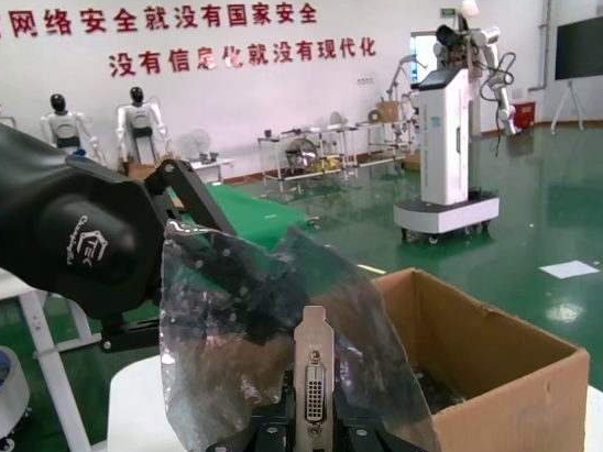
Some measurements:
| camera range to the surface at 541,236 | 3.05 meters |
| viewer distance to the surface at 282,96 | 5.78 meters |
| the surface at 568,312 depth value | 2.03 meters |
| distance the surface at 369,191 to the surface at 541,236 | 2.22 meters |
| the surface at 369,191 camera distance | 5.02 meters |
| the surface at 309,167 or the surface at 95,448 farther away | the surface at 309,167 |
